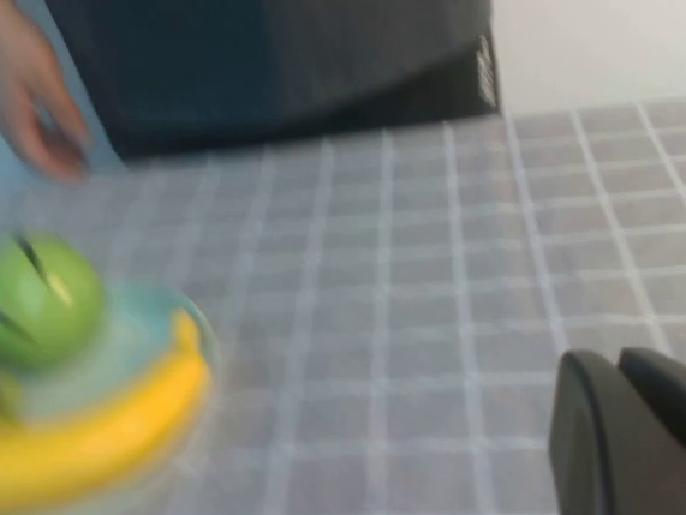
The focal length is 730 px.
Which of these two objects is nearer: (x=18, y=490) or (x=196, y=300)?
(x=18, y=490)

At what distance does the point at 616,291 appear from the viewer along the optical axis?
1.392ft

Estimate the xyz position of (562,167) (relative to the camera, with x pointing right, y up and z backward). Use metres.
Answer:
(0.161, 0.066, -0.539)

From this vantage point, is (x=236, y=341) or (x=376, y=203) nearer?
(x=236, y=341)

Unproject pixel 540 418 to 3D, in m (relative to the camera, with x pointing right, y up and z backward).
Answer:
(0.097, -0.080, -0.360)

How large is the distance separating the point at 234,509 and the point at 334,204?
260 mm

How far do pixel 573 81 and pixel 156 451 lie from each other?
52.9 centimetres

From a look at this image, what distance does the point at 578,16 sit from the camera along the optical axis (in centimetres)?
67.0

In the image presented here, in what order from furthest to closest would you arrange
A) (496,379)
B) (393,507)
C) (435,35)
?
(435,35)
(496,379)
(393,507)

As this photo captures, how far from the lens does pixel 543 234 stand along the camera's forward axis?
477 mm

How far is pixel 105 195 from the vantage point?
0.616 metres

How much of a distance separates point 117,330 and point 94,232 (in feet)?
0.443

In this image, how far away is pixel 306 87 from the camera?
603 millimetres

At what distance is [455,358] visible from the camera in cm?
40.1

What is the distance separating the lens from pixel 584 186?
0.515m

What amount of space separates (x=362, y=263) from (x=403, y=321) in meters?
0.066

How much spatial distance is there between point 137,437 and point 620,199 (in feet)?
1.124

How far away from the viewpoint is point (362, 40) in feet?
1.953

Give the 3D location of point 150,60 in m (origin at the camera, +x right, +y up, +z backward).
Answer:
(-0.157, 0.161, -0.603)

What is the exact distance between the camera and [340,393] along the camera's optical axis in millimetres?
395

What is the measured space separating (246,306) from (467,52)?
31.4cm

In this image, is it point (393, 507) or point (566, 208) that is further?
point (566, 208)

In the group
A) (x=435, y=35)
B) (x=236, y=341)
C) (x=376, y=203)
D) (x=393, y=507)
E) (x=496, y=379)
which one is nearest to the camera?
(x=393, y=507)
